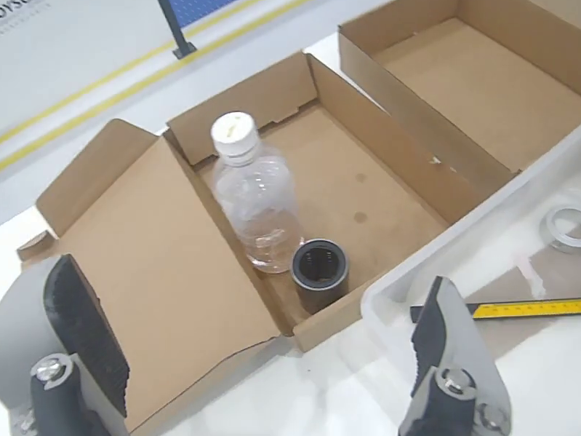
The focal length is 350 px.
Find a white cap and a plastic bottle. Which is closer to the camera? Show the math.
White cap: at (233, 132), depth ≈ 23.7 cm
Plastic bottle: at (252, 180), depth ≈ 26.9 cm
Depths: 23.7 < 26.9
Closer to the camera: white cap
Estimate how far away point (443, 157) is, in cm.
38.7
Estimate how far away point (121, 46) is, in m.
2.036
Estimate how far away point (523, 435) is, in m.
0.268
